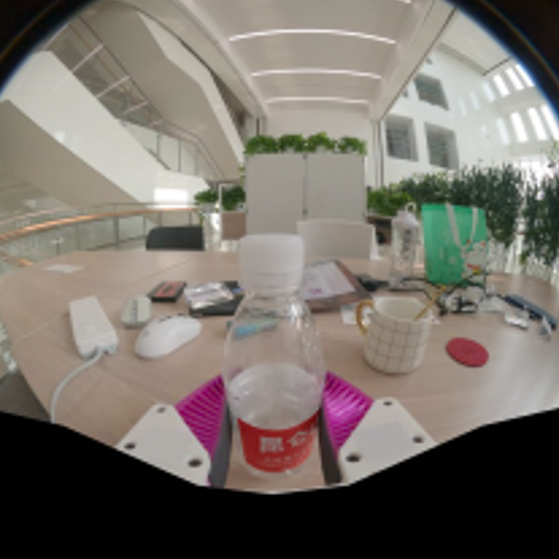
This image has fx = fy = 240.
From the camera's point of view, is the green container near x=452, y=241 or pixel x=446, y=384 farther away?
The green container near x=452, y=241
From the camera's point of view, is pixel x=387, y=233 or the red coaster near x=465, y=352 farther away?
Pixel x=387, y=233
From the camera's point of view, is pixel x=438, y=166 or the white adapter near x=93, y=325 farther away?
Pixel x=438, y=166
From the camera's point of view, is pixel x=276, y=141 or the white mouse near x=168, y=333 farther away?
Pixel x=276, y=141
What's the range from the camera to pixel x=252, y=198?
About 293.2 centimeters
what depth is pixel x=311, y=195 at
About 282.3 centimeters
